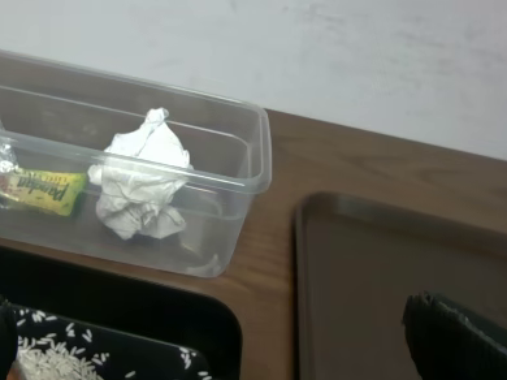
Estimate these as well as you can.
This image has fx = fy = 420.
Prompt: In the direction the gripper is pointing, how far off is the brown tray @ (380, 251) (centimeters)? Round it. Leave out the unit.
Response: 24

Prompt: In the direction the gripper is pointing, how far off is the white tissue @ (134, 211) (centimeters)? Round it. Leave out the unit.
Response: 17

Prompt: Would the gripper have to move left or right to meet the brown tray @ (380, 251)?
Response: right

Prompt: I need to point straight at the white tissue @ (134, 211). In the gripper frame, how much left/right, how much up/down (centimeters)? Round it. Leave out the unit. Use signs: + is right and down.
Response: (-5, 8)

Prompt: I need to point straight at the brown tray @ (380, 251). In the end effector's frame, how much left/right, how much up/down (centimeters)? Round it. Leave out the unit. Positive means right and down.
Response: (16, 17)

